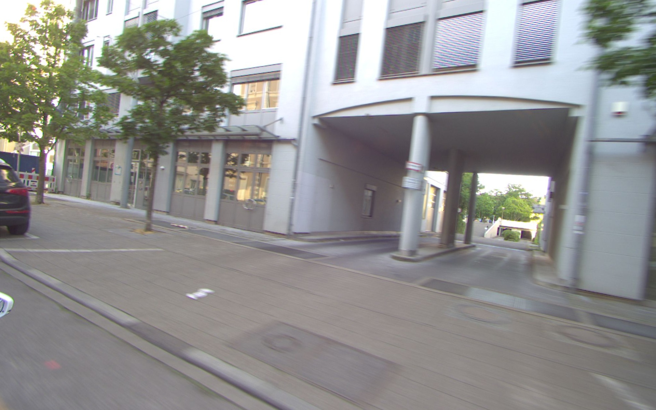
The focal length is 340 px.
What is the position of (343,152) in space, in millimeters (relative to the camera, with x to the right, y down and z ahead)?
(593, -2527, 14250)

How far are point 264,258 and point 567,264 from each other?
7.18m

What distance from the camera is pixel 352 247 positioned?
38.7 ft

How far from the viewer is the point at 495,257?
14345mm

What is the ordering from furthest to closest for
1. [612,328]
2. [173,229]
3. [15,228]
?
[173,229] → [15,228] → [612,328]

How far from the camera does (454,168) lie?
14.3 meters

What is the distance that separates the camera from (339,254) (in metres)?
9.82

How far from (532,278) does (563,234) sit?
1791 mm

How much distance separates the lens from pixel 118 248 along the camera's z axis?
7.41m

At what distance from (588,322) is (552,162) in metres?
11.3

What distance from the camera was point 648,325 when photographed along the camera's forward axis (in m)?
5.75

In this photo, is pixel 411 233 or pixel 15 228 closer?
pixel 15 228

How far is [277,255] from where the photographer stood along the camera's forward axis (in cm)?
828

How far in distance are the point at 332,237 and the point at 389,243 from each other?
9.82 ft

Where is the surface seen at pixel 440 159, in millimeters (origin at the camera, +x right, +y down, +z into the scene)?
(5622, -2683, 17096)

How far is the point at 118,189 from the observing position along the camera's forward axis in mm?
18049

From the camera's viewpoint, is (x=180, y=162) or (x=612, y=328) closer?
(x=612, y=328)

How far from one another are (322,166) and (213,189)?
4.79 m

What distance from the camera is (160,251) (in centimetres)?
745

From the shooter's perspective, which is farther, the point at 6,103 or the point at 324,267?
the point at 6,103

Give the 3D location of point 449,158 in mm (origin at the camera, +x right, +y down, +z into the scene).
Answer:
(5928, -2641, 16646)

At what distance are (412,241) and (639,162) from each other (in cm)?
546

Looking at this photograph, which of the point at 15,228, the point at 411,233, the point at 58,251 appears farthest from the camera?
the point at 411,233
